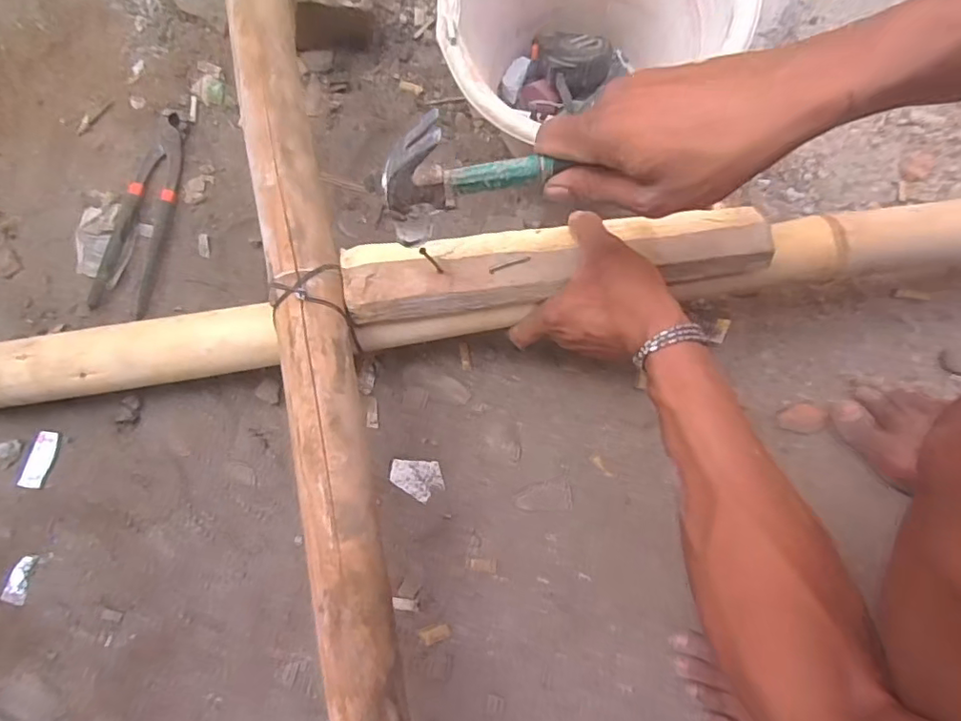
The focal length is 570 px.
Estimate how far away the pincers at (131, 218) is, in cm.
58.1
